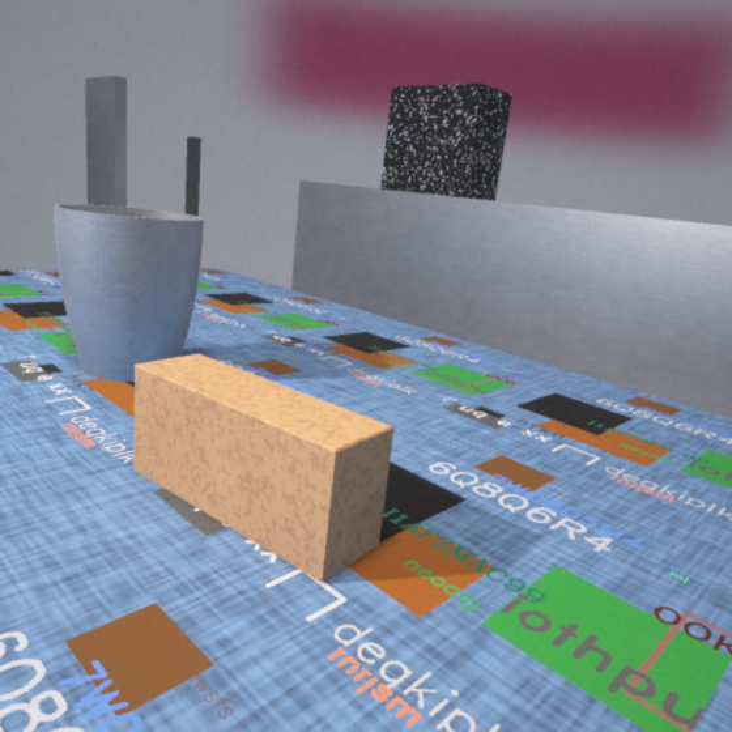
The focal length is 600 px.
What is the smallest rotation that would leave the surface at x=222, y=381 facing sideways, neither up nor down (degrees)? 90
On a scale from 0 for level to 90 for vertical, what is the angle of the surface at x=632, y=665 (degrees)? 0
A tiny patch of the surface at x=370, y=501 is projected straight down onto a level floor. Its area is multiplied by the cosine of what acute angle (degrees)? 90
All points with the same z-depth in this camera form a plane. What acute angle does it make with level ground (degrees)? 74
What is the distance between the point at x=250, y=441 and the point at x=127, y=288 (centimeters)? 19.4
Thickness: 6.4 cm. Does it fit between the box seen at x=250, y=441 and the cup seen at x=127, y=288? Yes
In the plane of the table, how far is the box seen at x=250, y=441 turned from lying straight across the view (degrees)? 37
